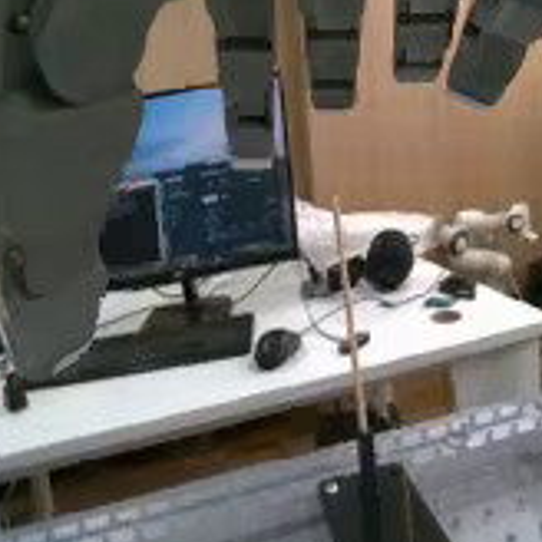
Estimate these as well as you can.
**How far from the camera would you say the surface at (378, 4) is?
A. 1.57 m
B. 2.58 m**
B

**How far from the camera would you say the surface at (427, 90) is?
A. 10.71 m
B. 2.68 m
C. 5.36 m
D. 1.34 m**
B

**How far from the camera would you say the surface at (477, 147) is?
A. 2.78 m
B. 1.62 m**
A

**How far from the camera would you say the surface at (239, 309) is?
A. 2.34 m
B. 1.07 m
C. 5.12 m**
B

**How far from the camera would you say the surface at (186, 292) is?
A. 1.10 m
B. 2.38 m**
A

**How far from the camera would you say the surface at (275, 437) is?
A. 4.15 m
B. 1.01 m
C. 0.50 m
D. 2.04 m**
D

**How far away from the viewer does the surface at (14, 490) sit?
A. 1.89 m
B. 16.90 m
C. 3.92 m
D. 8.14 m**
A

